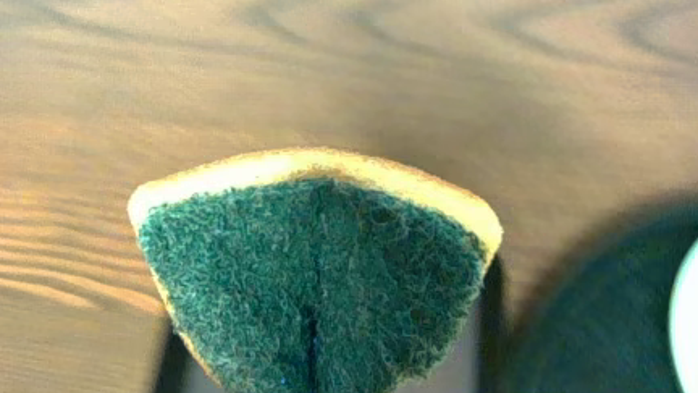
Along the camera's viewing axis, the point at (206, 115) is 0.397 m out.
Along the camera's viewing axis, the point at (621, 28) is 0.412 m out.
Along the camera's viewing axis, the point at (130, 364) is 0.321 m out.
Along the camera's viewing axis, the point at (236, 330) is 0.078 m out.
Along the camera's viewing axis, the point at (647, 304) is 0.322 m out.
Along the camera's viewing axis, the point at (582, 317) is 0.320 m out.
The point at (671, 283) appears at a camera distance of 0.327 m.
